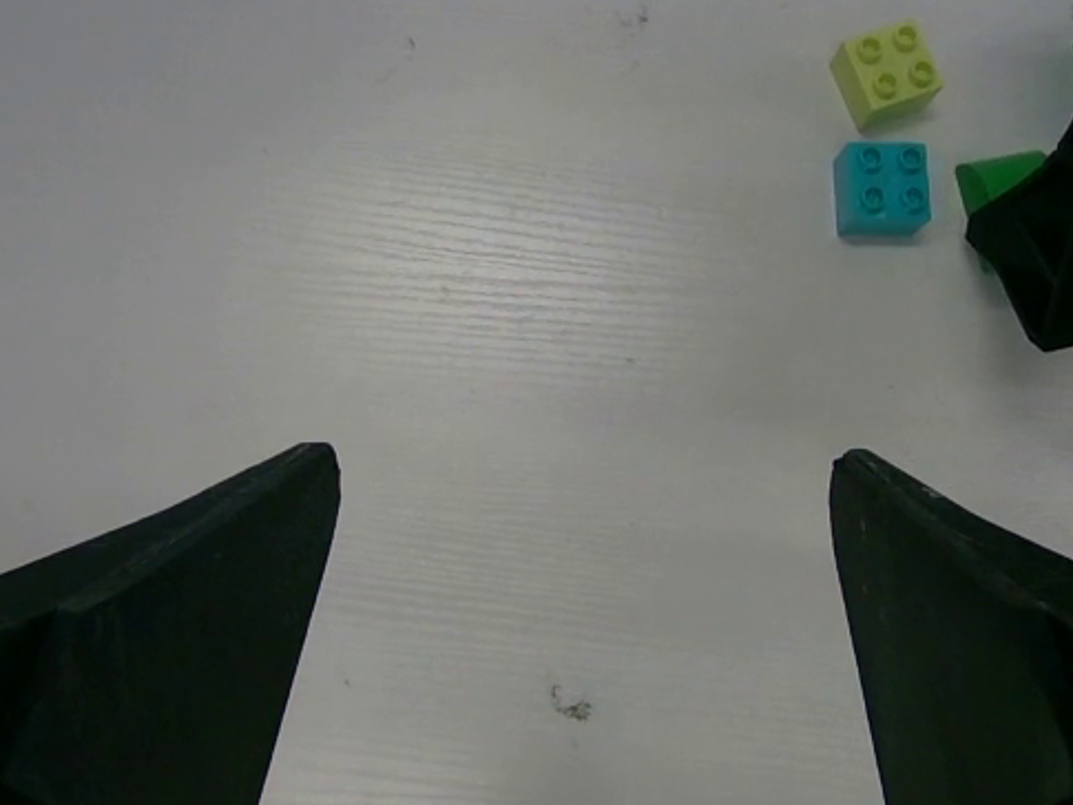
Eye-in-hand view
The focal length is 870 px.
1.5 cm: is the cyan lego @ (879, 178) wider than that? Yes.
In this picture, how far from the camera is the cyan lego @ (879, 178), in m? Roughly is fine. 0.33 m, roughly.
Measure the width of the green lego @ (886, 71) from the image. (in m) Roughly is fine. About 0.04 m across.
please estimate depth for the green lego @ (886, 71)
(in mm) Its depth is about 334 mm.
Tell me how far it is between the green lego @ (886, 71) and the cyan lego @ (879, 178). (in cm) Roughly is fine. I get 4 cm.
